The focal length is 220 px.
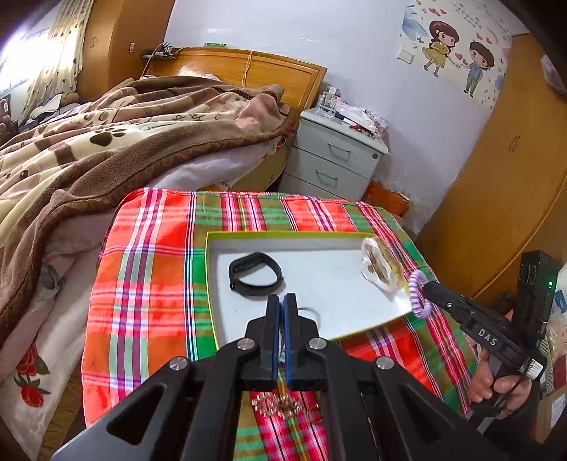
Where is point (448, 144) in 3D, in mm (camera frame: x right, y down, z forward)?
(1064, -633, 968)

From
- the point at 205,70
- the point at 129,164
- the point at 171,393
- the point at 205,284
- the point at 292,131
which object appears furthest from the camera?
the point at 205,70

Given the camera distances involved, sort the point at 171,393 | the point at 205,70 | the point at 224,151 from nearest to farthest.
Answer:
the point at 171,393
the point at 224,151
the point at 205,70

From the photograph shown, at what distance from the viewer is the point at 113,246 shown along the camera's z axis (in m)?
0.23

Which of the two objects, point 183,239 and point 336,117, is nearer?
point 183,239

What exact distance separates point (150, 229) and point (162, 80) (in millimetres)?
1187

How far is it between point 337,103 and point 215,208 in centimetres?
92.7

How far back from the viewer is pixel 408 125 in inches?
40.06

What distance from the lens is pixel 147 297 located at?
0.20 meters

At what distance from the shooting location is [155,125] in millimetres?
600

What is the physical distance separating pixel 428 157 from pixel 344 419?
4.927 feet

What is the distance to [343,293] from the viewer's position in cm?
28.4

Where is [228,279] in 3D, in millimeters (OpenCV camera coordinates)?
(-62, 42, 252)

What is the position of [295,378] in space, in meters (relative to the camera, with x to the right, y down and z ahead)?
(0.005, 0.047, 0.065)

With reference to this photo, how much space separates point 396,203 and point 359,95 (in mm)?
692

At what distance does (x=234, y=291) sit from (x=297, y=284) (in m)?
0.08

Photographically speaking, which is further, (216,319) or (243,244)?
(243,244)

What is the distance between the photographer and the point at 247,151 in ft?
2.00

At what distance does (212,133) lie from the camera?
52.9 centimetres

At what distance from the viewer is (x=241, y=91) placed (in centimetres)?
86.1

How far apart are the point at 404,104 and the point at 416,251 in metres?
1.11

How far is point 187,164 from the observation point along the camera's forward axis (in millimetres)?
453
